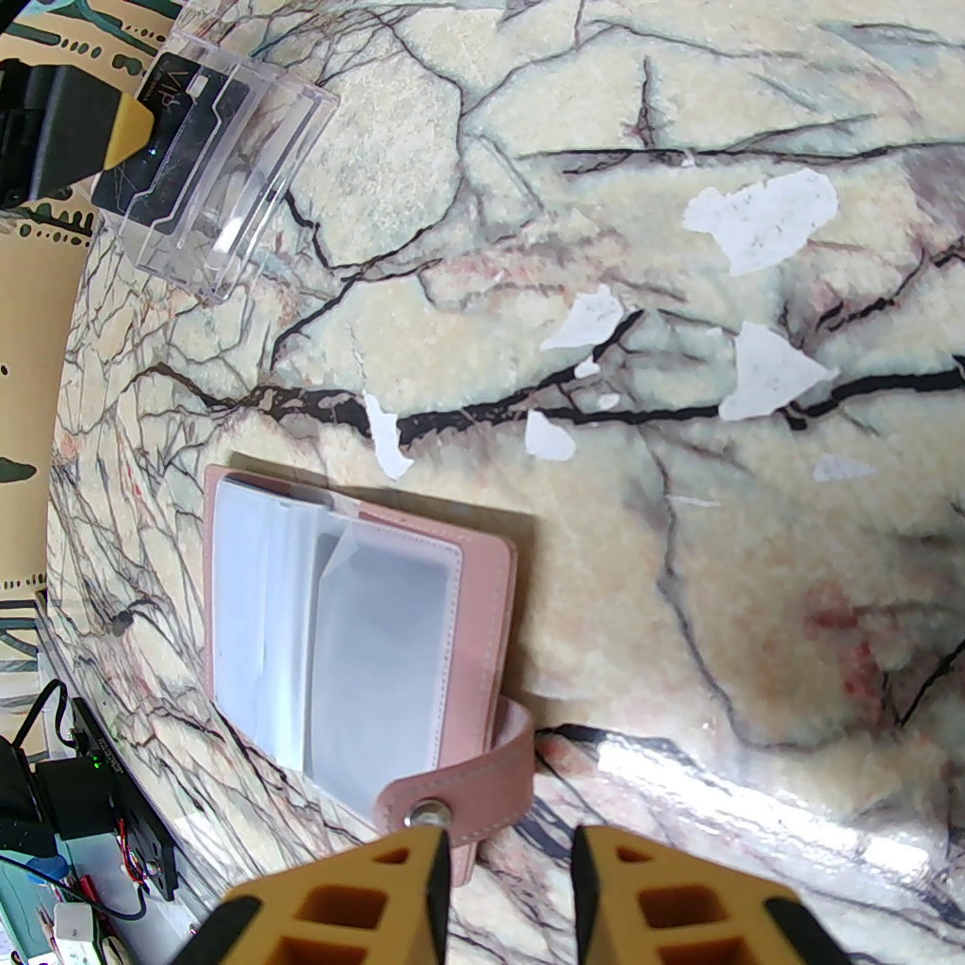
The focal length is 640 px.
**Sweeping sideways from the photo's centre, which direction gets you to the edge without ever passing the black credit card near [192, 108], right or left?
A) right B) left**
A)

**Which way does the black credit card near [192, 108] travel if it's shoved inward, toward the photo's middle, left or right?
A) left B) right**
B)

